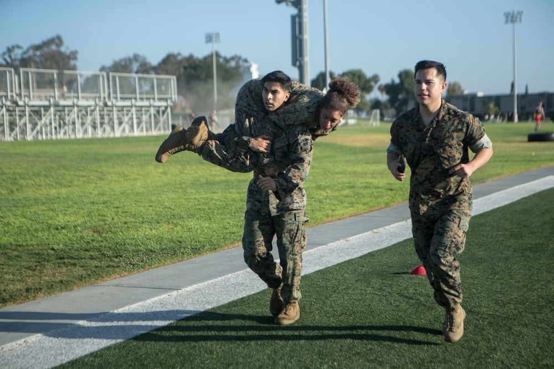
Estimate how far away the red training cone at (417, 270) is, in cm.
591.4
